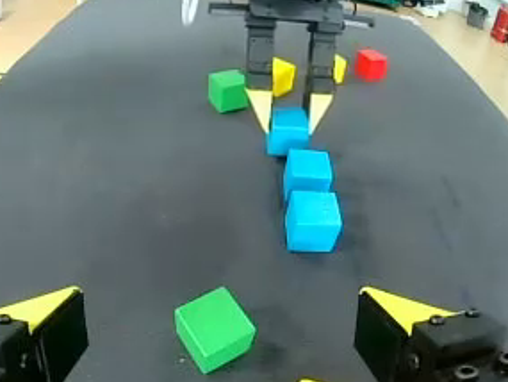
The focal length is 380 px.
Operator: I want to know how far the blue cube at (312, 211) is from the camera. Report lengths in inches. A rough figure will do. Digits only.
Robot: 9
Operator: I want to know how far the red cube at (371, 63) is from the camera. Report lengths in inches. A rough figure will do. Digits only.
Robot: 17
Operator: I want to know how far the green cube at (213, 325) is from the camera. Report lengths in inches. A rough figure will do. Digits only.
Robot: 7
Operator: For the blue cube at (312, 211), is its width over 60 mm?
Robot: No.
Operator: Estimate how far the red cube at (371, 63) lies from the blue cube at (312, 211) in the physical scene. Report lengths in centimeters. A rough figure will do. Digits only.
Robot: 29
